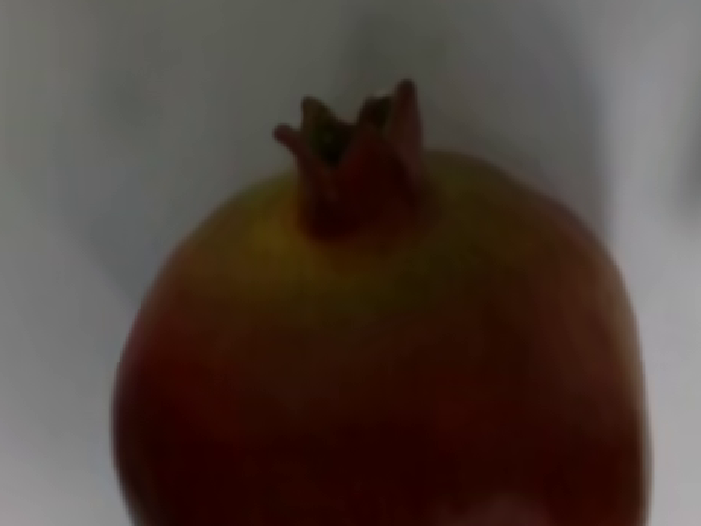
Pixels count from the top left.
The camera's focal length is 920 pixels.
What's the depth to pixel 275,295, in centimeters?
10.5 cm.
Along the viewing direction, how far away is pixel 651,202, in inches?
5.9 in.
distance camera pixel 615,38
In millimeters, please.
142 mm.
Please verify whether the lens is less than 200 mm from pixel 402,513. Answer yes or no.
Yes.
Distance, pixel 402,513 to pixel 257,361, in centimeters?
2.2 cm.
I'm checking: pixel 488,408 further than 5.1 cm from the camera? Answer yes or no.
Yes.
